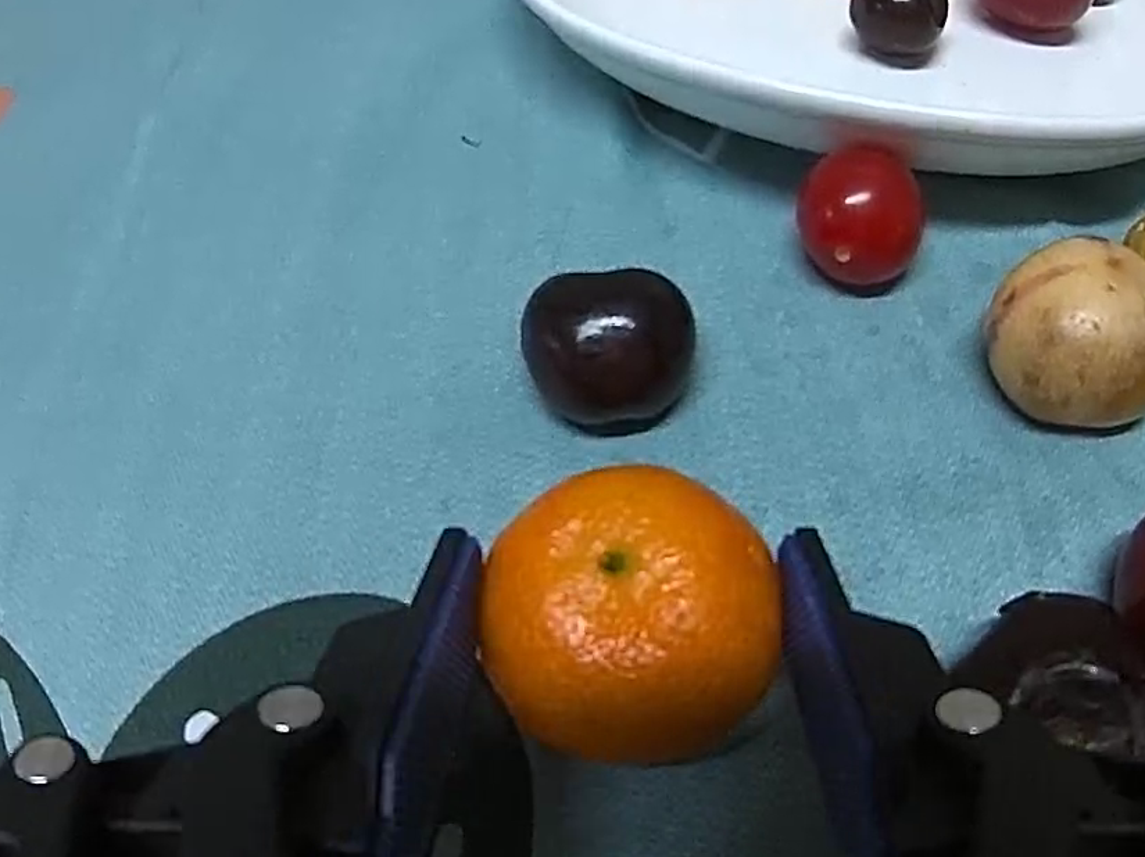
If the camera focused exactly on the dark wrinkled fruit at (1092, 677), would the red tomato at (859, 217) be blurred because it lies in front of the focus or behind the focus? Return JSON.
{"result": "behind the focus"}
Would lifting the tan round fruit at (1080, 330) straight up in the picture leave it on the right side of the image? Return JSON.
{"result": "yes"}
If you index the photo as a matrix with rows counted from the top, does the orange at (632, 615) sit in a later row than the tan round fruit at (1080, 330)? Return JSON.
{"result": "yes"}
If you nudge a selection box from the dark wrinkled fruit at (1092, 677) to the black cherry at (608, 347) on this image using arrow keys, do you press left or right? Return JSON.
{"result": "left"}
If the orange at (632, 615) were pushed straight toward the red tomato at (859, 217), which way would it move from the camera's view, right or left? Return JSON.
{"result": "right"}
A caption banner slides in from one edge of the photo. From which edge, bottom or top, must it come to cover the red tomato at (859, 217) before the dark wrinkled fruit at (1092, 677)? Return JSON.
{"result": "top"}
